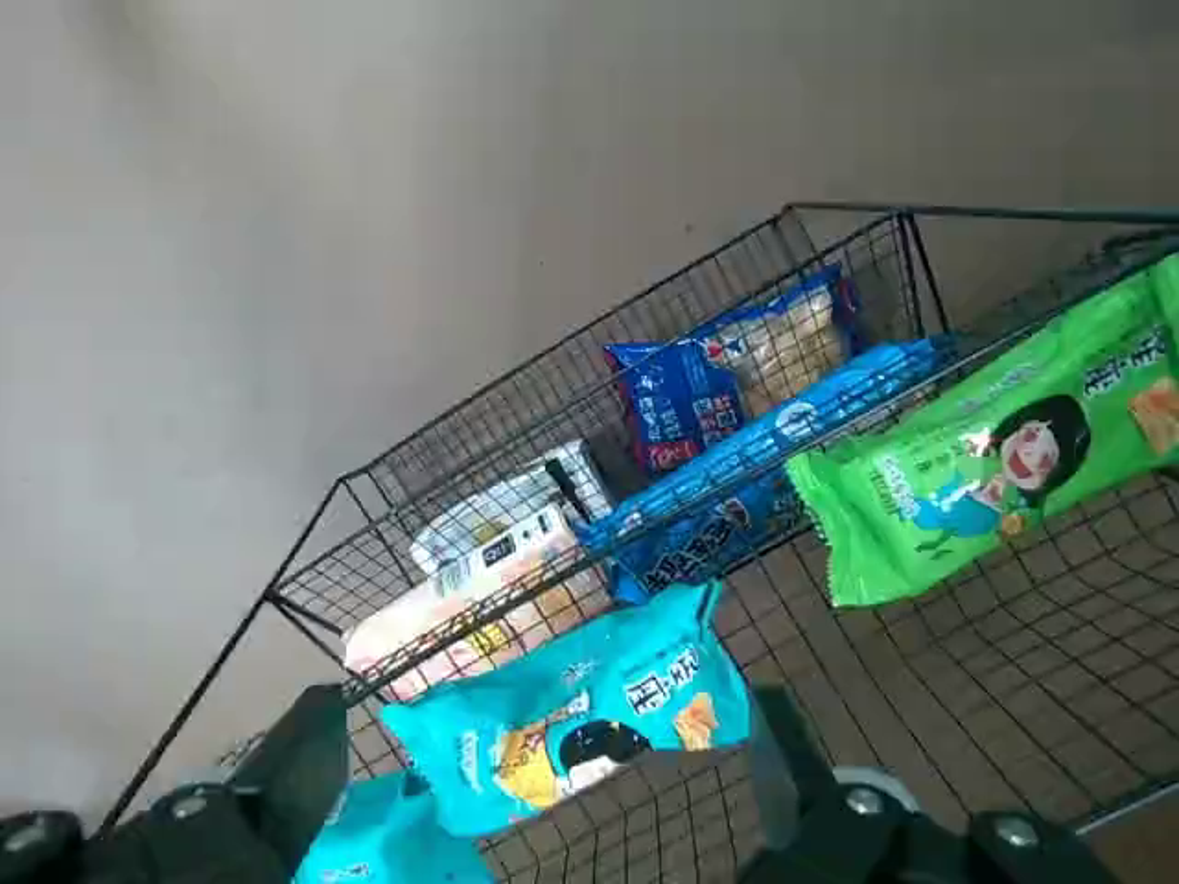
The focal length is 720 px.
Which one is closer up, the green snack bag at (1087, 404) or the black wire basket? The green snack bag.
